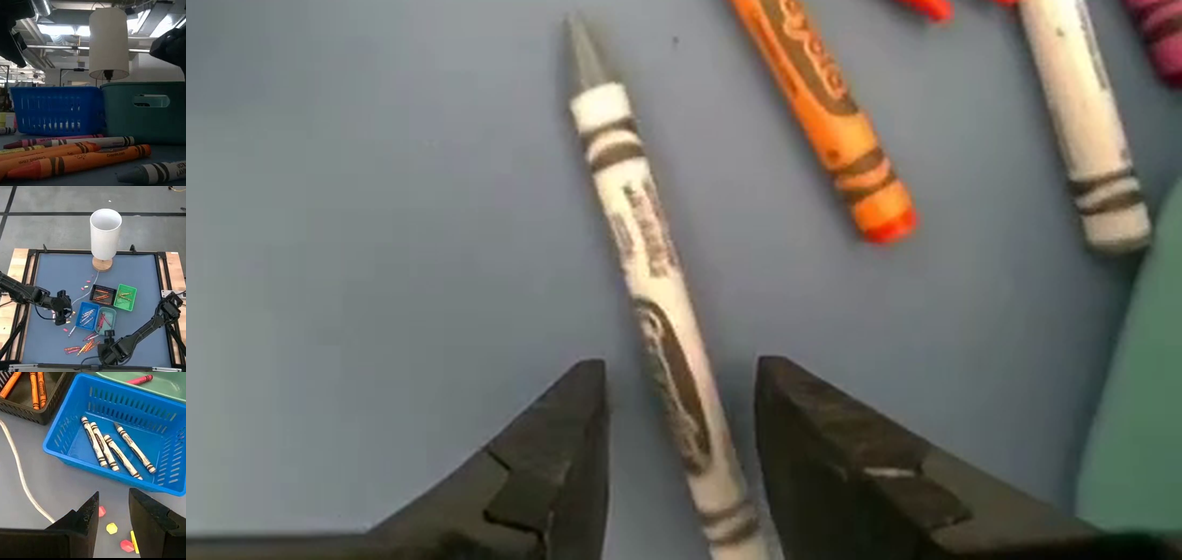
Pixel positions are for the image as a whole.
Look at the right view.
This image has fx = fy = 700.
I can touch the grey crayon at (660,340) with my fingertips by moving 0.3 centimeters to the left, 1.1 centimeters up and 0.0 centimeters forward.
